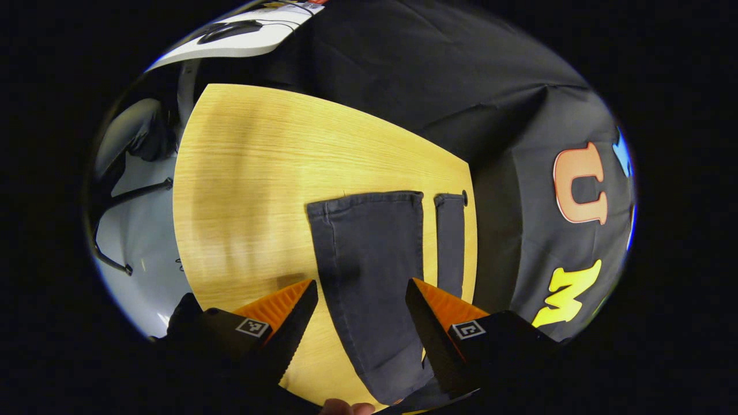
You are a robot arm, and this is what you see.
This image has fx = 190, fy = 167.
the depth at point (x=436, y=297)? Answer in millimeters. about 104 mm
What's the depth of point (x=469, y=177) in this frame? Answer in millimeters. about 579 mm
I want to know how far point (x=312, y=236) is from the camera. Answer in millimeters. about 153 mm
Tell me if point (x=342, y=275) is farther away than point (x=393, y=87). no
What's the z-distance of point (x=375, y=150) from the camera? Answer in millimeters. about 217 mm
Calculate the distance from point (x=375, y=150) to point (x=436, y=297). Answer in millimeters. about 191 mm
